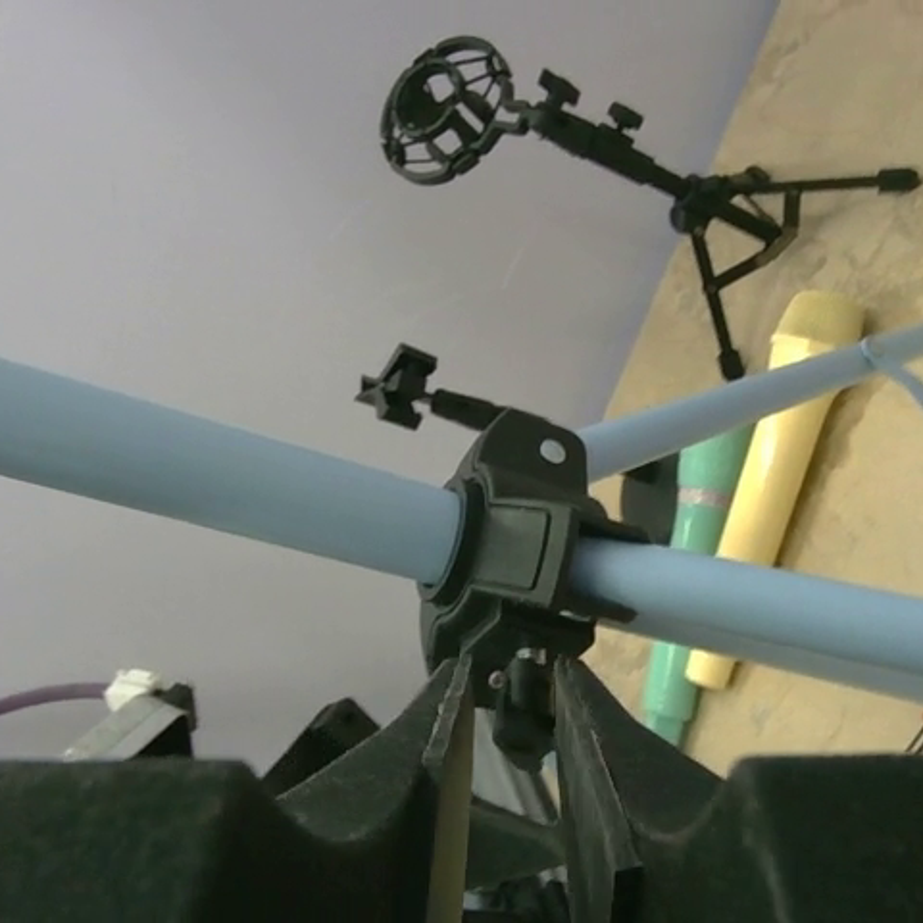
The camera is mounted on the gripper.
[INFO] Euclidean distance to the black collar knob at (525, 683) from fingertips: 0.7 cm
